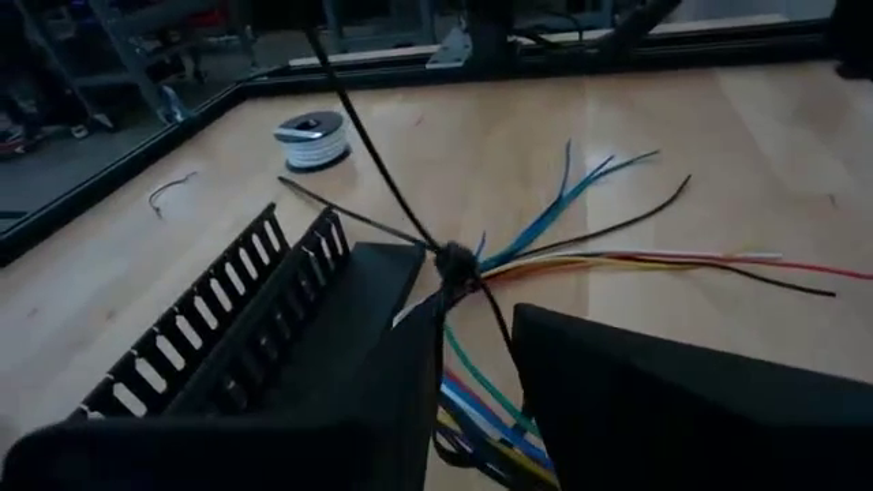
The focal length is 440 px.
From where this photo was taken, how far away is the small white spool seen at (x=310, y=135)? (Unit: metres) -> 0.404 metres.
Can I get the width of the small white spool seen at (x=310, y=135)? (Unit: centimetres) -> 6.1 centimetres.
